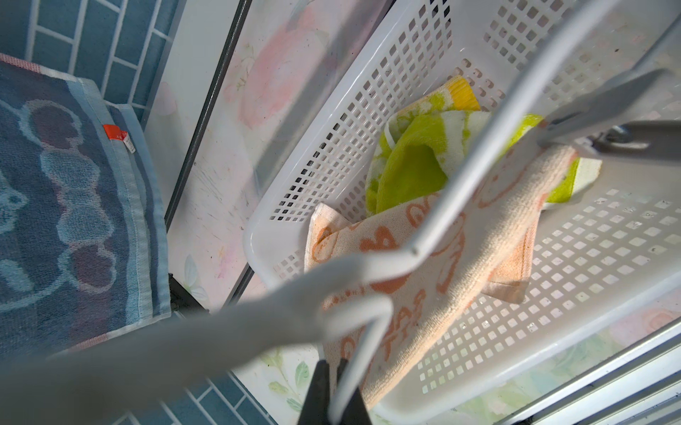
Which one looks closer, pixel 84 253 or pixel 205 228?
pixel 84 253

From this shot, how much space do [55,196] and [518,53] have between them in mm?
402

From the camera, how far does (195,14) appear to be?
350 millimetres

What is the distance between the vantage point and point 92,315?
0.202 meters

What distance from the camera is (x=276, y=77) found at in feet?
1.066

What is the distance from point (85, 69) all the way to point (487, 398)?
2.233 ft

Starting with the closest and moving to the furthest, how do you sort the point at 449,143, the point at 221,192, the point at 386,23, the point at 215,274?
1. the point at 386,23
2. the point at 449,143
3. the point at 221,192
4. the point at 215,274

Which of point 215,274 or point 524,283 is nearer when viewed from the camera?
point 524,283

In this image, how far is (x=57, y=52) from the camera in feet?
0.969

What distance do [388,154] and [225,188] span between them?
263 millimetres

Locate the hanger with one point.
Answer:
(463, 172)

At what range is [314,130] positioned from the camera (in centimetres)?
21.8

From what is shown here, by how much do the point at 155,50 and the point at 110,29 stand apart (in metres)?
0.058

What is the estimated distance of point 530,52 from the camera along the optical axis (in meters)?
0.197

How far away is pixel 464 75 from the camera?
0.810 ft

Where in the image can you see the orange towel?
(424, 294)

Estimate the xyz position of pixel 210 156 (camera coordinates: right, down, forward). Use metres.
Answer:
(-0.198, -0.107, 0.385)

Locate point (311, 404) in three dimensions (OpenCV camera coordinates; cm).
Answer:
(-0.6, 4.7, 6.8)

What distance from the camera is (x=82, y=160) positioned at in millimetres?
212
